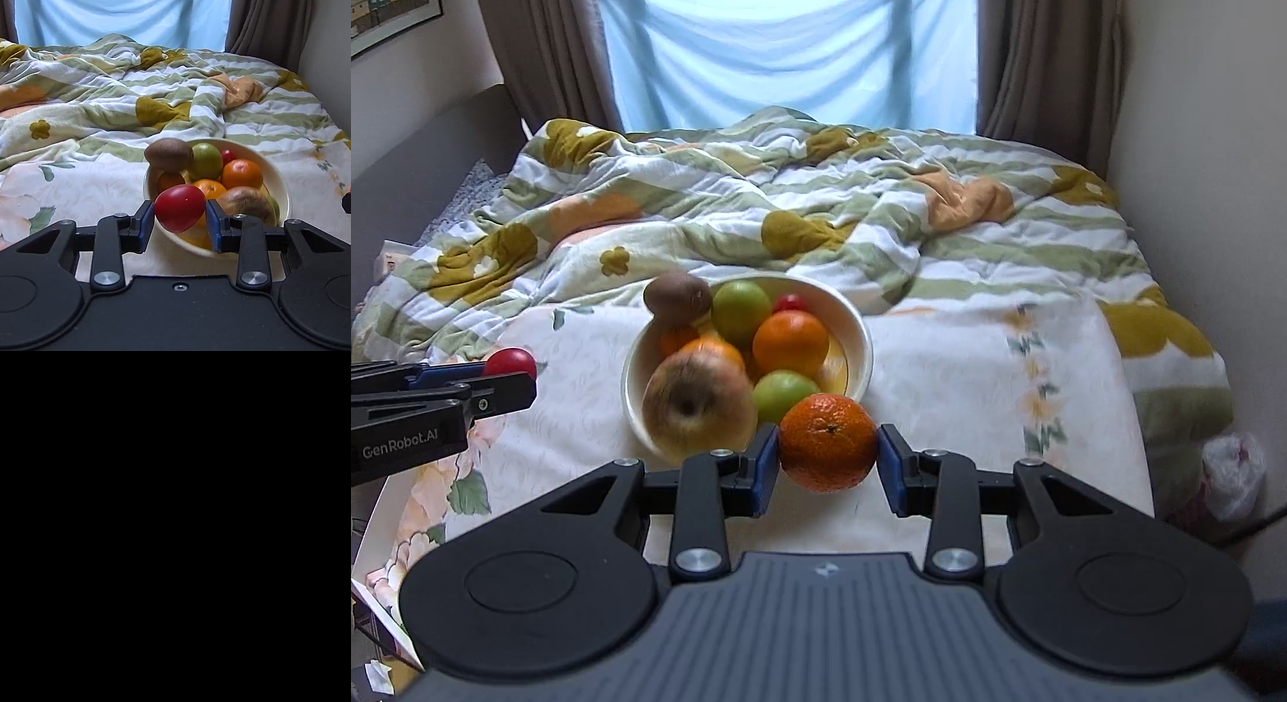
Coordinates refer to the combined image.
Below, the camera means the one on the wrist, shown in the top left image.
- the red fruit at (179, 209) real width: 3.1 centimeters.
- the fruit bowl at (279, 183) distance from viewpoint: 33.1 centimeters.
